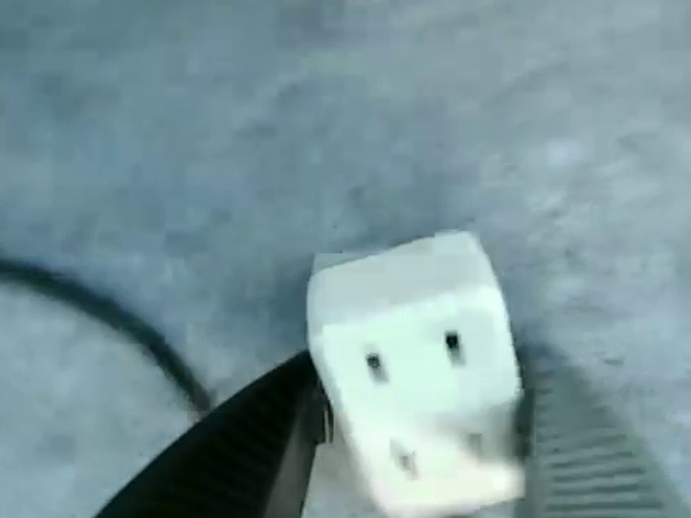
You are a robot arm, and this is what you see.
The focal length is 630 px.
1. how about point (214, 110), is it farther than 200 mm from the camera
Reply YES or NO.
NO.
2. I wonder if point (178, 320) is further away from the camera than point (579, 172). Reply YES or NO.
YES.
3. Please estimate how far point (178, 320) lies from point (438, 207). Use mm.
51
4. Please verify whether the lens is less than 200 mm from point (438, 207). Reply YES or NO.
YES.
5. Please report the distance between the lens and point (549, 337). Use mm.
109
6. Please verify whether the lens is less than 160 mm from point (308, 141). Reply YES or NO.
YES.
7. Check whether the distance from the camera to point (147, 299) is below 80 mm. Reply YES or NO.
NO.
